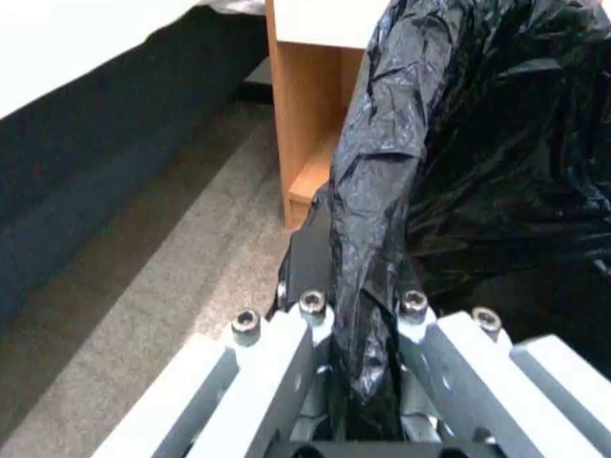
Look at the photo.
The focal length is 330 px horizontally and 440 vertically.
What depth does the camera see pixel (80, 409) at?
Options: 471 mm | 80 mm | 145 mm | 261 mm
471 mm
I'd like the distance from the camera to pixel (68, 371).
Options: 249 mm | 509 mm
509 mm
Not the pixel distance, the real one: how far is pixel (206, 284) from pixel (288, 193)?
Options: 704 mm | 1328 mm | 198 mm | 373 mm
198 mm
